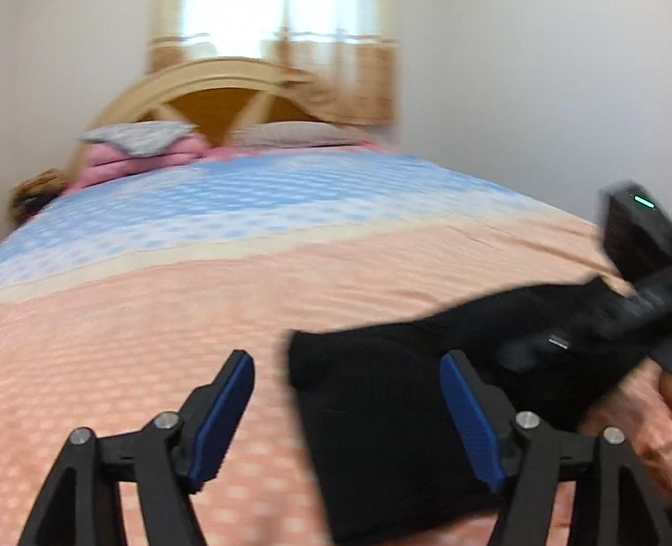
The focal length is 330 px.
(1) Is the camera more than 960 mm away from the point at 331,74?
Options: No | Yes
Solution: Yes
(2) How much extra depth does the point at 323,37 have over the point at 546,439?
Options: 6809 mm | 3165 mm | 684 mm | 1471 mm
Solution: 1471 mm
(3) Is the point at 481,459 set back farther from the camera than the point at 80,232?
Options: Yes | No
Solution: No
